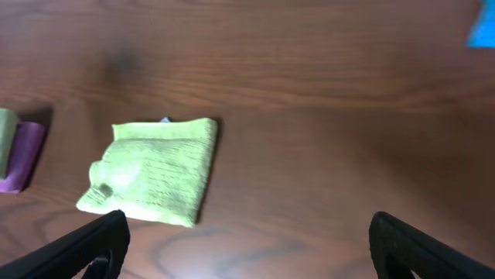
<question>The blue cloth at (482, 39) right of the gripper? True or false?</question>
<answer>True</answer>
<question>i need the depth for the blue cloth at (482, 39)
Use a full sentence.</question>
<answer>The z-distance from the camera to the blue cloth at (482, 39) is 326 mm.</answer>
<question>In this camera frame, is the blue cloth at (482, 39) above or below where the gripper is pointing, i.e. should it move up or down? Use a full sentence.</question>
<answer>Pointing the TCP at the blue cloth at (482, 39) means moving it in the image up.</answer>
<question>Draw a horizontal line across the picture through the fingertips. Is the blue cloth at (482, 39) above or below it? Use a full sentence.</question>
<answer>In the picture, the blue cloth at (482, 39) is above the fingertips.</answer>
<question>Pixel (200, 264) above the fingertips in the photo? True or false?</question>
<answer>False.</answer>
